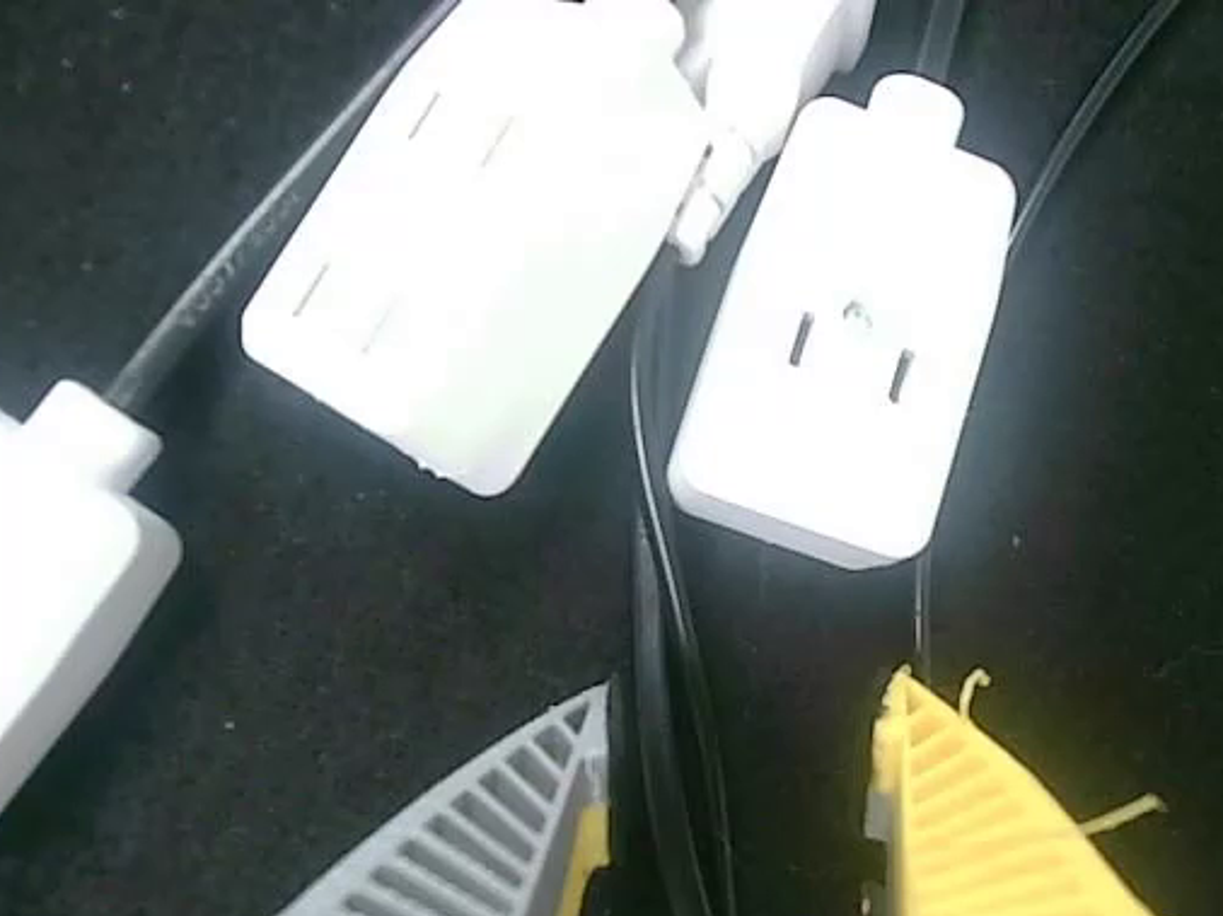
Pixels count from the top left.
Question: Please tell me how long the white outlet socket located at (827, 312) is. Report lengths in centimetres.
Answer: Roughly 5.9 centimetres

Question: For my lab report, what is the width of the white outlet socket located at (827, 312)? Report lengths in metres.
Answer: Roughly 0.031 metres

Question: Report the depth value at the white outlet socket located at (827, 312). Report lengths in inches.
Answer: Roughly 5.0 inches

